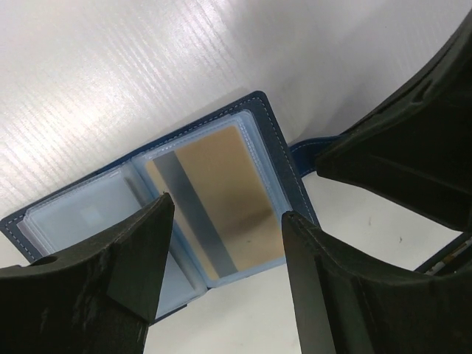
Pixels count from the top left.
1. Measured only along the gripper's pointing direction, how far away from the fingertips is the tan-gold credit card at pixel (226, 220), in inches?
0.2
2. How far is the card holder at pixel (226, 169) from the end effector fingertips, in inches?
1.0
